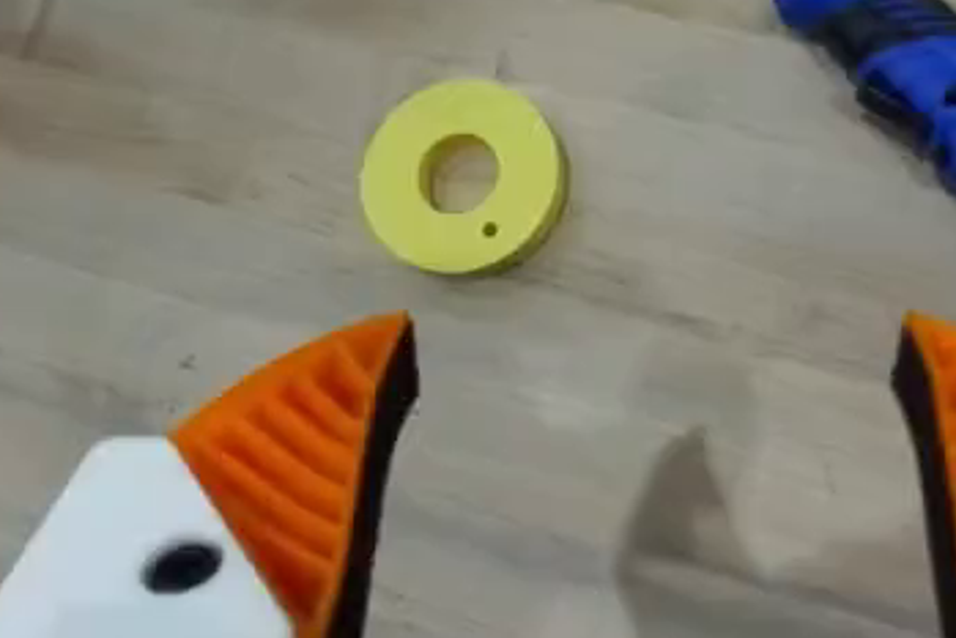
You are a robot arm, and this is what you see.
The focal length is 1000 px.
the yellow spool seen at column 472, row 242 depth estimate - 42.8 centimetres
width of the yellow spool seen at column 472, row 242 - 9.1 centimetres
